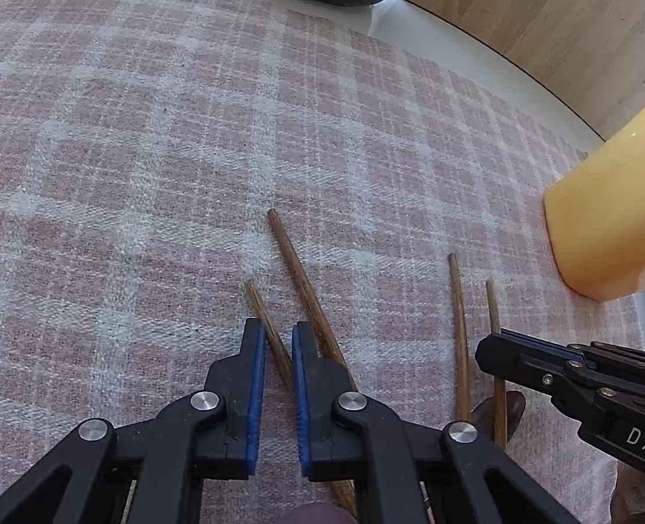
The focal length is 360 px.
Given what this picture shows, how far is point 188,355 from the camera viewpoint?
0.379 feet

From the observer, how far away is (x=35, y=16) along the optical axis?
124mm

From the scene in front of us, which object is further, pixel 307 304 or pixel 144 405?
pixel 307 304

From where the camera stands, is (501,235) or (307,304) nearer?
(307,304)

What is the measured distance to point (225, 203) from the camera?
5.51 inches

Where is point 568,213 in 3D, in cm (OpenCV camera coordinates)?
(19.1, -3.3, 22.8)

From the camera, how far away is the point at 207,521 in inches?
3.84

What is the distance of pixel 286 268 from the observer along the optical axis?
0.142 meters

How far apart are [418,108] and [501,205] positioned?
0.285 feet

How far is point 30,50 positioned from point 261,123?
0.140 metres

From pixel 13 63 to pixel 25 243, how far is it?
4.31 inches

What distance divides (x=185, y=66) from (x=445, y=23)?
0.328 metres

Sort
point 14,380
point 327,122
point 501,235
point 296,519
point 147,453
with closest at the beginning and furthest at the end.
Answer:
1. point 147,453
2. point 14,380
3. point 296,519
4. point 327,122
5. point 501,235

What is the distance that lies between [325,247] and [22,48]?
0.645 ft

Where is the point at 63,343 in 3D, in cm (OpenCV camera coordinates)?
(-8.6, 3.0, 9.7)

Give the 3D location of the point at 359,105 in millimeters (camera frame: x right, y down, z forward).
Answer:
(23, -91, 196)

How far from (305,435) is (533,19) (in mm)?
501

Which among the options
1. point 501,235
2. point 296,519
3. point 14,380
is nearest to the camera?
point 14,380

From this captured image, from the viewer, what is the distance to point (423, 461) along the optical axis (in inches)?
2.72

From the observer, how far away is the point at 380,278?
160mm

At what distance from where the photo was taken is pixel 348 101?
19.4cm

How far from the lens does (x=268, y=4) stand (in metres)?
0.203

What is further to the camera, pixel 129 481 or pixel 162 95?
pixel 162 95
